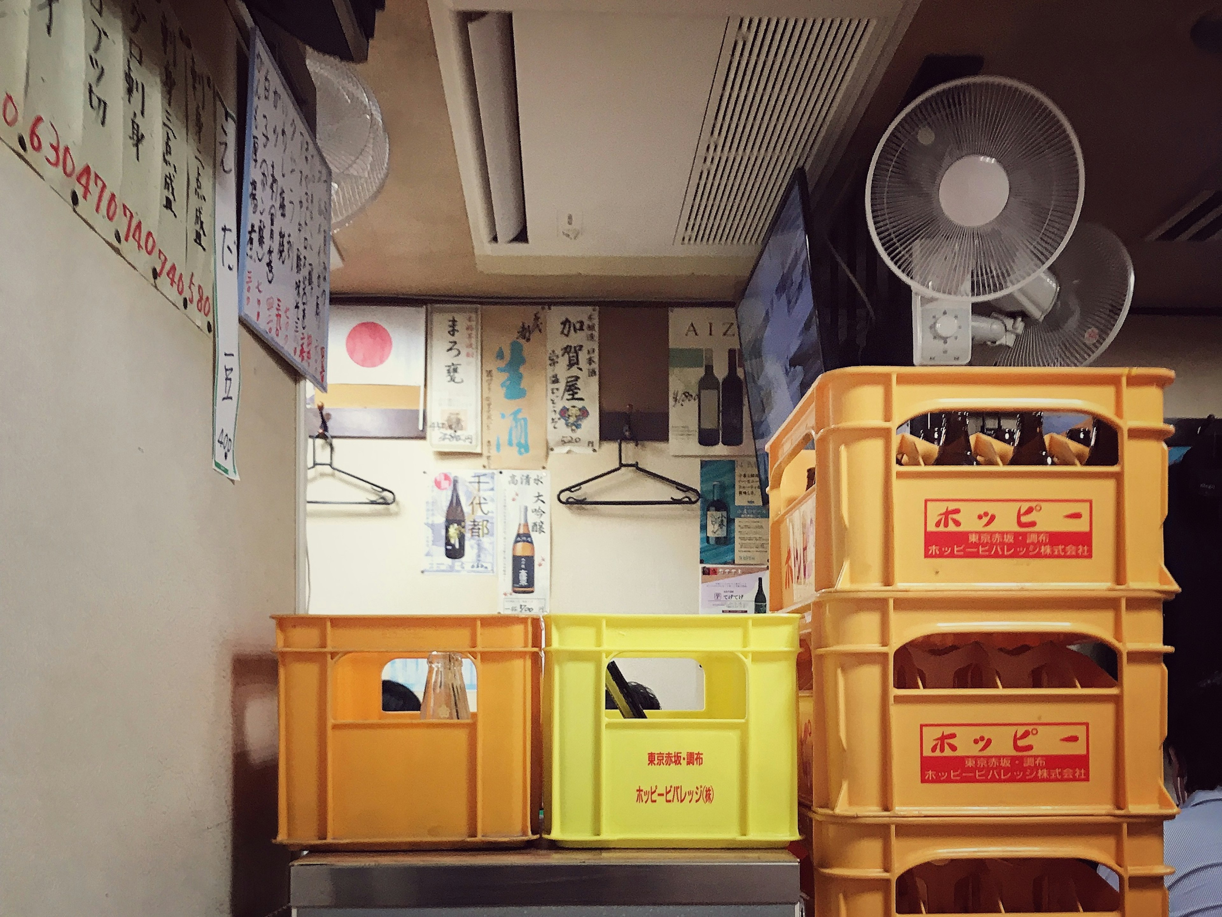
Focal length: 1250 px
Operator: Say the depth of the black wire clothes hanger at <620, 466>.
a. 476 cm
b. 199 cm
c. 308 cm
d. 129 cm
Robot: c
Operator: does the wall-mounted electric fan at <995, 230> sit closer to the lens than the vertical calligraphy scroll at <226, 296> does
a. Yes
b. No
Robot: b
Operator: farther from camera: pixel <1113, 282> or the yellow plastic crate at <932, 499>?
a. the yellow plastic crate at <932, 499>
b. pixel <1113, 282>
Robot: b
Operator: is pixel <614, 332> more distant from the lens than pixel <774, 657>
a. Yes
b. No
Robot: a
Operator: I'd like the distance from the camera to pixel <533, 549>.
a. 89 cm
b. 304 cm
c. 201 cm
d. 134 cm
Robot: b
